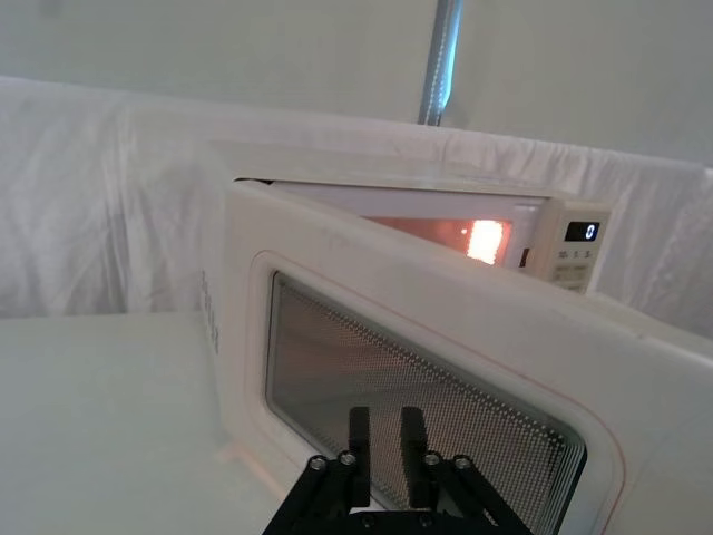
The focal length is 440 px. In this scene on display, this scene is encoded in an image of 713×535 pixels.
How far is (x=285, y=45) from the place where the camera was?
0.886 metres

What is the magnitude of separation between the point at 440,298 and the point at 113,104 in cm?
58.2

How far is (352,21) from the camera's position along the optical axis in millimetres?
910

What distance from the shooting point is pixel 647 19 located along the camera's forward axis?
1154 millimetres

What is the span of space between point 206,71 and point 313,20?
0.783 feet

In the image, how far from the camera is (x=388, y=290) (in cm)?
25.0

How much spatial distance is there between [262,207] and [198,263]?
0.433 meters

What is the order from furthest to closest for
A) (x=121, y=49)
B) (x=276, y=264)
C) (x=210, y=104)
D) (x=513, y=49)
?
(x=513, y=49) → (x=121, y=49) → (x=210, y=104) → (x=276, y=264)

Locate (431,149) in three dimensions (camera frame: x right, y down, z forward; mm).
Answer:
(128, -211, 785)

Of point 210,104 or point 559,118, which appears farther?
point 559,118

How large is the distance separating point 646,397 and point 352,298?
158mm

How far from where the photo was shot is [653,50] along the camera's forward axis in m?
1.195

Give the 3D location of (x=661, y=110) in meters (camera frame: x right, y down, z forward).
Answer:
(0.886, -0.464, 1.285)

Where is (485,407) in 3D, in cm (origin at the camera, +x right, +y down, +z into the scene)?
(6.4, 7.1, 22.6)

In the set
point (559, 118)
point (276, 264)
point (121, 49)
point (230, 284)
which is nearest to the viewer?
point (276, 264)

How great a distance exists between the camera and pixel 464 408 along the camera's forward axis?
0.773 ft

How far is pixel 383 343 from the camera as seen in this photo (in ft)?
0.878

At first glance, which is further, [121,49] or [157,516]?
[121,49]

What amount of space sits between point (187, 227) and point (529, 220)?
0.495 metres

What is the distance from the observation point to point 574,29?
1.090 m

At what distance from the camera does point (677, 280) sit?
118.2 cm

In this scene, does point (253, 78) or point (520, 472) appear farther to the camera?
point (253, 78)

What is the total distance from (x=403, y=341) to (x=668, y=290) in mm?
1234
